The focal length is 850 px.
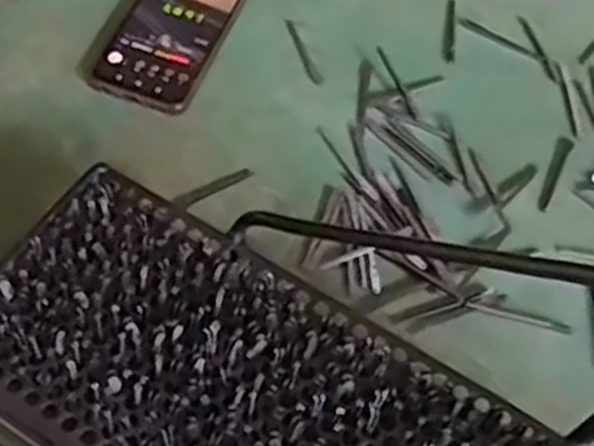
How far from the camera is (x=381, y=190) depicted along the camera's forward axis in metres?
0.57

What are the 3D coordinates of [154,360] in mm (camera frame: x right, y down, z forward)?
(-71, 68, 417)

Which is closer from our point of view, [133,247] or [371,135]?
[133,247]

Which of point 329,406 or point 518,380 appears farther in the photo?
point 518,380

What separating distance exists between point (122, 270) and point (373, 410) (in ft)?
0.48

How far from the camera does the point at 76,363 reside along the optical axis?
417 mm

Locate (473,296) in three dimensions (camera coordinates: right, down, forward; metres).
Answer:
(0.110, 0.046, 0.533)

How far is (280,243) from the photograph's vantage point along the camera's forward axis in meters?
0.54

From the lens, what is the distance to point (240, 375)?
0.41 meters

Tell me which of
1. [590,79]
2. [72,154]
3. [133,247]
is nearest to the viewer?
[133,247]

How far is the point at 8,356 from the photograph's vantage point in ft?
1.37

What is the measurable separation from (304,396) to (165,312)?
3.23 inches

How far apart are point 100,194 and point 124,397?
0.383 ft

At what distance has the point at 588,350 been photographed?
522mm

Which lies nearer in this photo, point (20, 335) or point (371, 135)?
point (20, 335)

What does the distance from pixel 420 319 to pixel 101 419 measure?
211 mm

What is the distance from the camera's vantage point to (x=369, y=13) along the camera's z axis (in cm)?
65.9

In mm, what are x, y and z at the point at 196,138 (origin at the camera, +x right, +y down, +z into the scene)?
(-70, -58, 587)

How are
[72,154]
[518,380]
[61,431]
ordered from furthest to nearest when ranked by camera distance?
[72,154] > [518,380] > [61,431]

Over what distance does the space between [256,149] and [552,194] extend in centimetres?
20.4

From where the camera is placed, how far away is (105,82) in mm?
601

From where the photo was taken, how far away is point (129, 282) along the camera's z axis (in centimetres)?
43.6

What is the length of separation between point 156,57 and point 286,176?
0.437 ft
